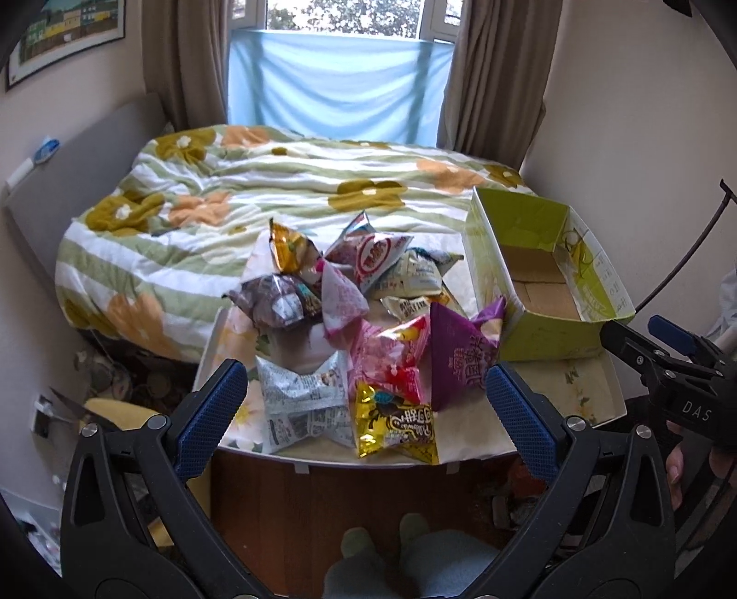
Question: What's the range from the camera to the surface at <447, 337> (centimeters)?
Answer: Roughly 31.6 cm from the viewpoint.

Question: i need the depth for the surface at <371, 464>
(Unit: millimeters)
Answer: I'd say 276 mm.

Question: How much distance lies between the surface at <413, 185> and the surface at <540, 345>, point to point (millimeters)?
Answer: roughly 818 mm

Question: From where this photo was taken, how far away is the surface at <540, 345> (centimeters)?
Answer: Looks like 34.4 cm.

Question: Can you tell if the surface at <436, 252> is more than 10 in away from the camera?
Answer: Yep

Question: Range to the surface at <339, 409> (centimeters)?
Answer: Maybe 28.5 cm.

